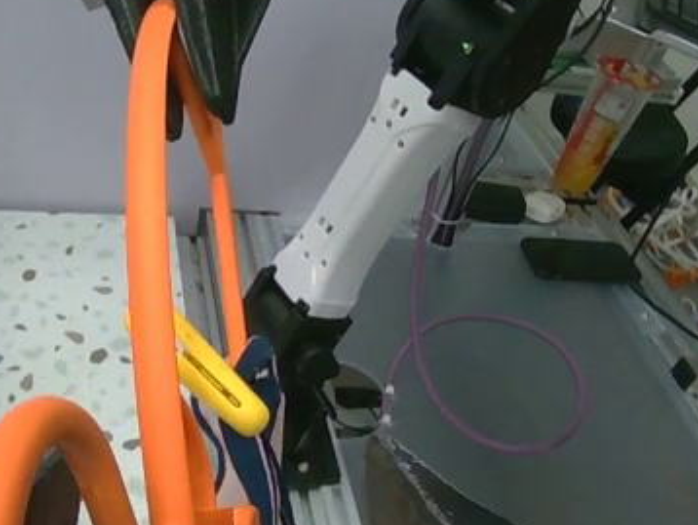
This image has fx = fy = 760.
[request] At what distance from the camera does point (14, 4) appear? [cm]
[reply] 71.7 cm
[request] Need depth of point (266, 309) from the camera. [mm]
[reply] 625 mm
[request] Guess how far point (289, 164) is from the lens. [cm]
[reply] 91.1 cm
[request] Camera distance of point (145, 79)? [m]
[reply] 0.192 m
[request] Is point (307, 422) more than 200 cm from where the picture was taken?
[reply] no
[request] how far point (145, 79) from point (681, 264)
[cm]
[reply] 263.9 cm
